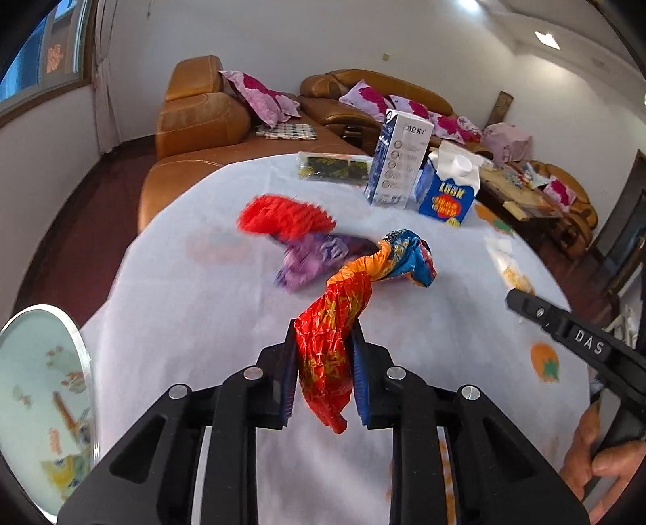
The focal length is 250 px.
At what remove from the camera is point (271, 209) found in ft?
0.504

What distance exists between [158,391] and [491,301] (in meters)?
0.317

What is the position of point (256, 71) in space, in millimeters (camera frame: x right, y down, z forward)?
(-653, -1881, 1814)

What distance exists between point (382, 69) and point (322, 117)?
4.683ft

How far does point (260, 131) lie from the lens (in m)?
1.157

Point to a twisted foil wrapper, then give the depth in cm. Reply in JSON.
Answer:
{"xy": [355, 290], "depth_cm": 11.2}

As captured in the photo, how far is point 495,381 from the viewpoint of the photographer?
0.164 m

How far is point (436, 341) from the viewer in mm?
189

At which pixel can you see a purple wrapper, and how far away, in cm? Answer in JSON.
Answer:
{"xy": [311, 258], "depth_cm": 19.5}

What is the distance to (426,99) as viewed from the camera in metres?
2.271

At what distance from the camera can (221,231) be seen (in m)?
0.229

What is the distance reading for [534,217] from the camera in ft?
3.439

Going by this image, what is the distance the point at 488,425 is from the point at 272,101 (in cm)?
155.9

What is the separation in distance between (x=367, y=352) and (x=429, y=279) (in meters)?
0.094

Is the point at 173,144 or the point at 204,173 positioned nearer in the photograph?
the point at 204,173

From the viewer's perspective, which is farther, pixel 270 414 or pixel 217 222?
pixel 217 222

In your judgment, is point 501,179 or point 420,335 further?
point 501,179

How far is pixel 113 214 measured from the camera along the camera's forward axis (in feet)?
3.741

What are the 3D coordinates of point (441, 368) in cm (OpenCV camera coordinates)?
(9.4, 8.2, 17.1)
